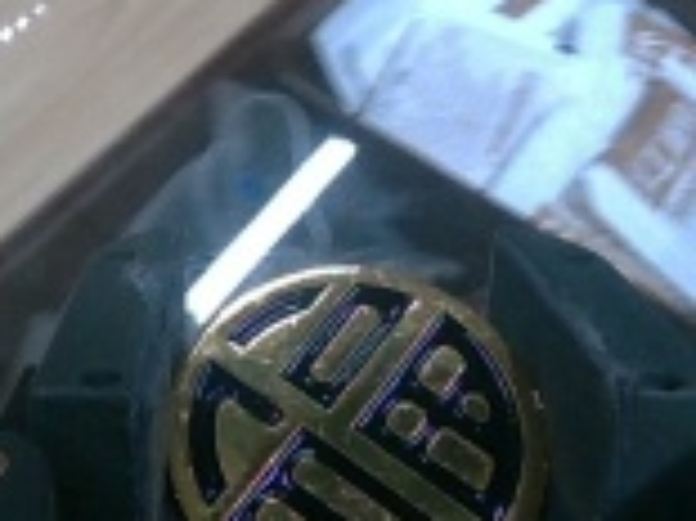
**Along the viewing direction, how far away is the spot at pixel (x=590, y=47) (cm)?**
27.5 cm

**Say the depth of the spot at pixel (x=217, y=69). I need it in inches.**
8.4 in

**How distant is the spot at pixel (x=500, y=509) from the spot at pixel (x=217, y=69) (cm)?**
14.6 cm

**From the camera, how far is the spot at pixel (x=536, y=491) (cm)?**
9.0 cm

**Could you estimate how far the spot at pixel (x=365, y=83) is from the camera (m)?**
0.256 m

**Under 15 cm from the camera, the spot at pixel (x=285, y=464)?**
yes

